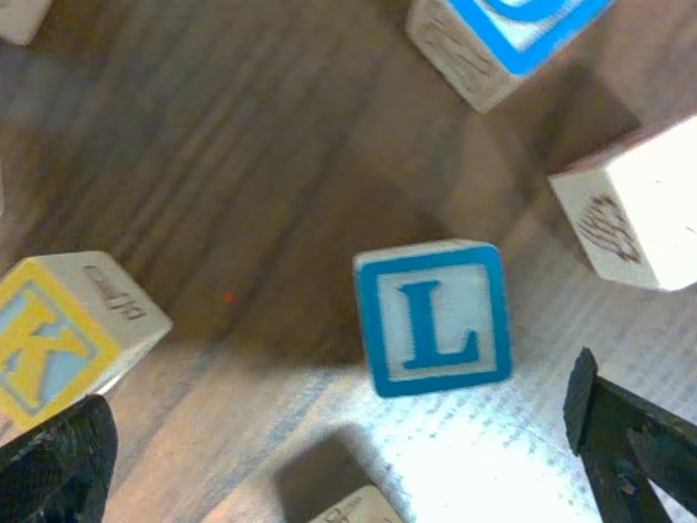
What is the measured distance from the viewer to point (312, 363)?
134 mm

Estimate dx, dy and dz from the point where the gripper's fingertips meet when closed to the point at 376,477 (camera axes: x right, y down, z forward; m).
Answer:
(0.011, 0.027, 0.040)

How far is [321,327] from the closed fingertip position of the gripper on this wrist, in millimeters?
42

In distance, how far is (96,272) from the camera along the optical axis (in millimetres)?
120

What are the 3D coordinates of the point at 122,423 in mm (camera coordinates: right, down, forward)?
(-66, 47, 135)

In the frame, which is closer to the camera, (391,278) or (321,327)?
(391,278)

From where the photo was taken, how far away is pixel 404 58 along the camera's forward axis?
0.423 feet

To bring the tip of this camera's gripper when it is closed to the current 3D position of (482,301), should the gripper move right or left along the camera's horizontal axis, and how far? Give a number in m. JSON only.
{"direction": "right", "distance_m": 0.032}

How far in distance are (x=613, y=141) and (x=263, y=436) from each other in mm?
127

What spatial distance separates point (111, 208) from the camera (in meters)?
0.132

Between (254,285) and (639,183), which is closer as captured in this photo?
(639,183)

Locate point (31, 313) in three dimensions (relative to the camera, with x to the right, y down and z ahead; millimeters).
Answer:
(-71, 12, 103)

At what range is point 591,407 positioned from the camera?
0.092 m

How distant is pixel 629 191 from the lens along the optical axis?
0.100m

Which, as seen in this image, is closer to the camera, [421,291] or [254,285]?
[421,291]

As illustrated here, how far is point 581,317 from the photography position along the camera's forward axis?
132mm

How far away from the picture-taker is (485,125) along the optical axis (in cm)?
13.0

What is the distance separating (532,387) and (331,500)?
0.215ft

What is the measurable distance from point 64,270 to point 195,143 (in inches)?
1.90

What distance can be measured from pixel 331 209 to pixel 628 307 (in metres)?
0.086

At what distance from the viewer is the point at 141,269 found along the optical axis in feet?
0.435

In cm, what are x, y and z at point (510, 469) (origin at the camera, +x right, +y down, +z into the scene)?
(4.6, 5.9, 13.5)

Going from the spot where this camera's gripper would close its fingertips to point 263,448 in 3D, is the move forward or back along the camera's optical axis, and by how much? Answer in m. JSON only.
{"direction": "forward", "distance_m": 0.040}

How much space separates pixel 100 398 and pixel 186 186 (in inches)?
2.52

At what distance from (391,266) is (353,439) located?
6.0 centimetres
